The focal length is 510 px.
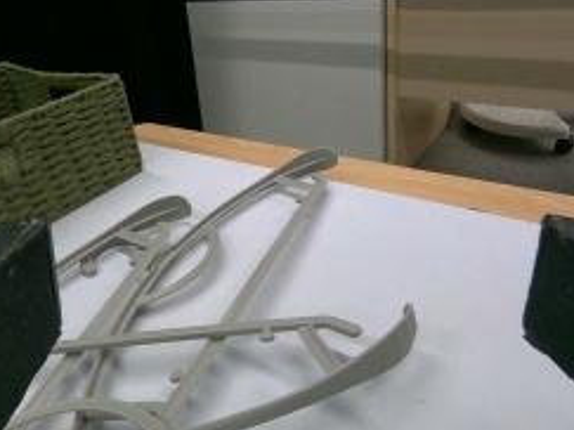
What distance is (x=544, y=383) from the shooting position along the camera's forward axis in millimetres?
316

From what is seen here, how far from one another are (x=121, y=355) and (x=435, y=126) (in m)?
1.780

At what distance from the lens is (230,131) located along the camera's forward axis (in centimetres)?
189.0

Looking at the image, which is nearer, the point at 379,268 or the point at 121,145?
the point at 379,268

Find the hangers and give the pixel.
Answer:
(220, 331)

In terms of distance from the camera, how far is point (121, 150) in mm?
583

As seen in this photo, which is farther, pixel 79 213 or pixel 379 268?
pixel 79 213

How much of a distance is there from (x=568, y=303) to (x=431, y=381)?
253 mm

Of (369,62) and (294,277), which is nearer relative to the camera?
(294,277)

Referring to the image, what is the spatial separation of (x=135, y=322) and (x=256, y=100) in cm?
147.3

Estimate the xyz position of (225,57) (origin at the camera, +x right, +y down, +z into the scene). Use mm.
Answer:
(-215, -543, 1749)

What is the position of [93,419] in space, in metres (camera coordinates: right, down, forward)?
(-0.118, 0.124, 0.303)

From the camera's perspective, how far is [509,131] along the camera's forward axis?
1.832 meters

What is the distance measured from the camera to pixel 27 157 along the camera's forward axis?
488mm

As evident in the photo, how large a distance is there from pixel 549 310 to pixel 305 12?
62.44 inches

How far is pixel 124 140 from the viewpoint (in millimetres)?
583

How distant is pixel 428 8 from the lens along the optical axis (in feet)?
4.624

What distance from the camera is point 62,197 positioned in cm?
53.1
